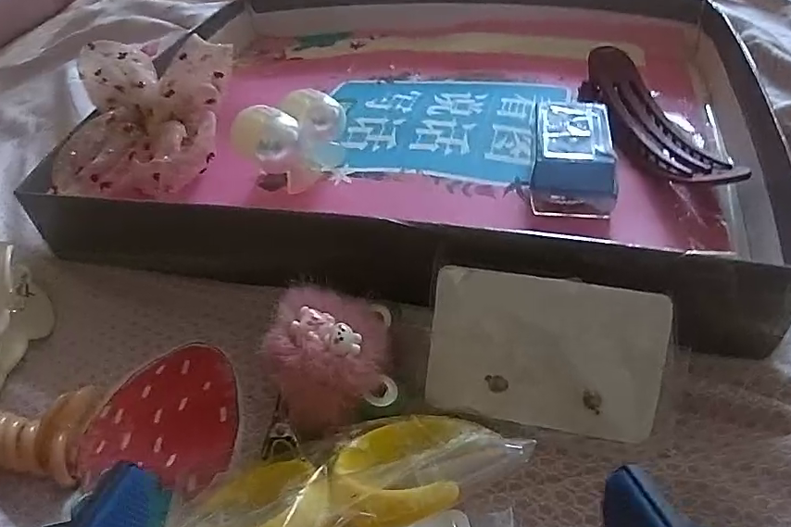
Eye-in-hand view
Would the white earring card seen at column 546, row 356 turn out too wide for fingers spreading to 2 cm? Yes.
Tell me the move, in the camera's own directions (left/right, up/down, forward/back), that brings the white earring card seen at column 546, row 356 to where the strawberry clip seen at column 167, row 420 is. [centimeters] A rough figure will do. Left: 11 cm; down: 2 cm; forward: 2 cm.
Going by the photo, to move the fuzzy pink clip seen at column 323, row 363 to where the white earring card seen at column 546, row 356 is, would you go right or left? Right.
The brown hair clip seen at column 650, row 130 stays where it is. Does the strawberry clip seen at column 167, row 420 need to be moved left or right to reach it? Right.
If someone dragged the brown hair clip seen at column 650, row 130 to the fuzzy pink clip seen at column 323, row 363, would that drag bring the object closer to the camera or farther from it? Closer.
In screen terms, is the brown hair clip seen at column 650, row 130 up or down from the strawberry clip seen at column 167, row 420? Up.
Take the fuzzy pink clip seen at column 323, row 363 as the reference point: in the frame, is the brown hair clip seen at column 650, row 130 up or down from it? Up.
